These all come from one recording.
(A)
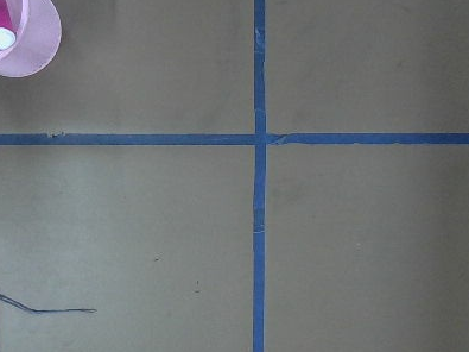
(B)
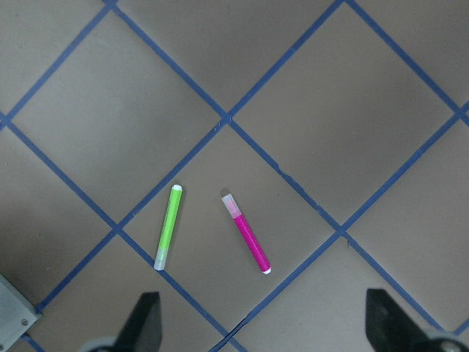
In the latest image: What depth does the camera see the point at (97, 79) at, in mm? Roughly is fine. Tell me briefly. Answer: Depth: 509 mm.
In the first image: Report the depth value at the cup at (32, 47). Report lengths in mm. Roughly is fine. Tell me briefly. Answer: About 426 mm.
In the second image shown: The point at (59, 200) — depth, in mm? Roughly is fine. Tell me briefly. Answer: Looks like 530 mm.
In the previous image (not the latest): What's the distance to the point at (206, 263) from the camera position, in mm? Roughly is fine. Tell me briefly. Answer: Its depth is about 507 mm.
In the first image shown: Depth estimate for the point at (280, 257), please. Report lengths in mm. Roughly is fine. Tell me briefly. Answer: I'd estimate 509 mm.
